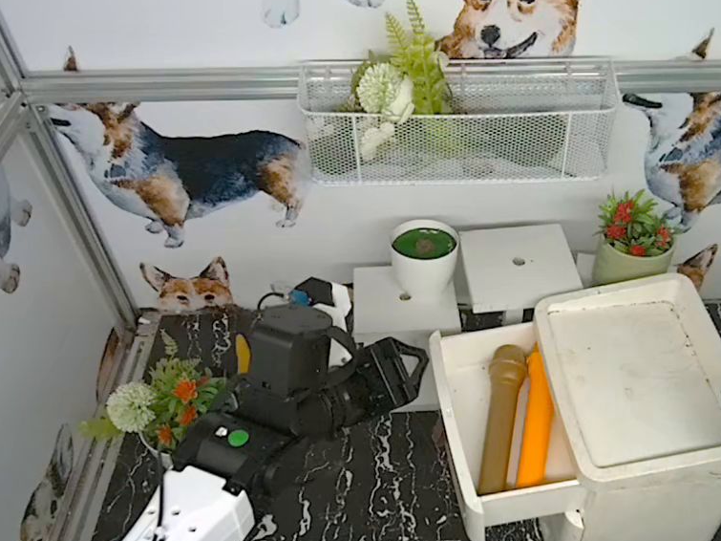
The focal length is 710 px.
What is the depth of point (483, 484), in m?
0.814
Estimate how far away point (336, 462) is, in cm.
104.9
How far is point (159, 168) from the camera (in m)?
1.056
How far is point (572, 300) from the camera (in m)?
0.906
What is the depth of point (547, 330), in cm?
87.7
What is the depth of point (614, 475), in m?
0.737
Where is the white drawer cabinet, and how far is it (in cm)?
(635, 381), 83.2 cm
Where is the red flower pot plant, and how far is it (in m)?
(634, 237), 0.951 m
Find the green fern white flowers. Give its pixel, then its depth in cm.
(410, 75), 82.6 cm
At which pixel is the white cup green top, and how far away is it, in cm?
(424, 252), 98.8 cm
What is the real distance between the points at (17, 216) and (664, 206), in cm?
93.7
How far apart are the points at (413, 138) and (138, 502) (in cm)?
62.7
